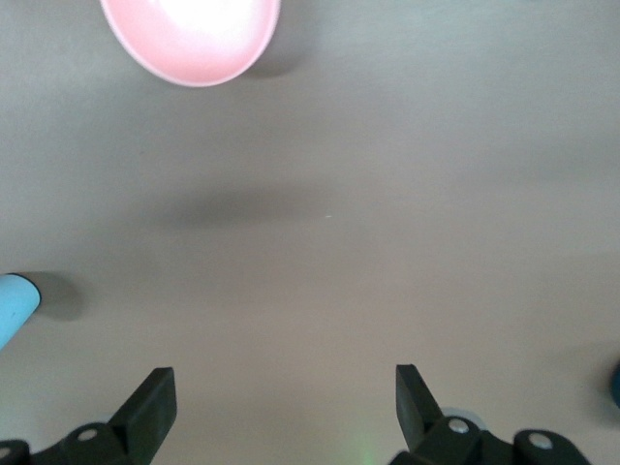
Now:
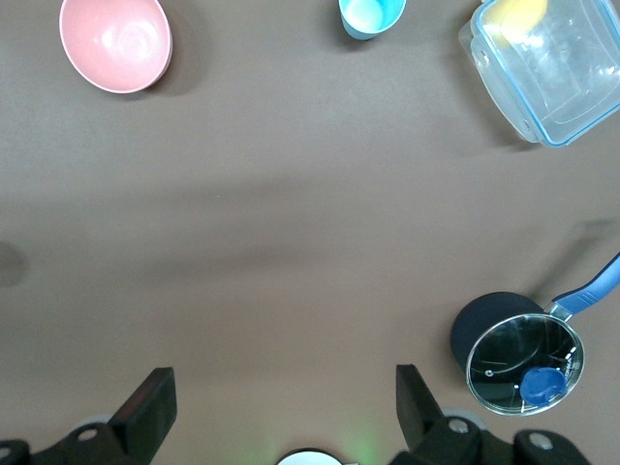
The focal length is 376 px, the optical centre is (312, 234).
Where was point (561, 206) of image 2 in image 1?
out of view
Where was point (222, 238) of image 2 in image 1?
[330, 269]
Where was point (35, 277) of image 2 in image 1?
[95, 312]
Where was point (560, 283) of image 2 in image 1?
out of view
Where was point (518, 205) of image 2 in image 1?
out of view
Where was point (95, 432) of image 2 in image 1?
on the gripper
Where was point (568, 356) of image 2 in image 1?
out of view
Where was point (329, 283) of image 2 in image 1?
[466, 319]
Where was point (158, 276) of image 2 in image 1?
[246, 312]
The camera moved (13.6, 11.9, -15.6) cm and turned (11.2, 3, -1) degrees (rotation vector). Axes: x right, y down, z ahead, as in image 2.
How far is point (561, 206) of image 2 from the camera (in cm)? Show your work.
Match in image 1: out of view, so can't triangulate
Depth ~ 56.0 cm
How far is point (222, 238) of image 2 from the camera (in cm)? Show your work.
Match in image 1: (330, 269)
Lens distortion: small
Without the rotation = (330, 269) rotated by (-11.2, -3, 1) degrees = (309, 346)
Disparity in y = 346 - 238 = 108 px
Pixels from centre = 346 - 234 = 112 px
Depth = (focal length * move down - pixels from centre * move ahead) / disparity = (376 * 11.9 - 112 * (-15.6)) / 108 = (4474.4 - (-1747.2)) / 108 = 6221.6 / 108 = 57.6 cm
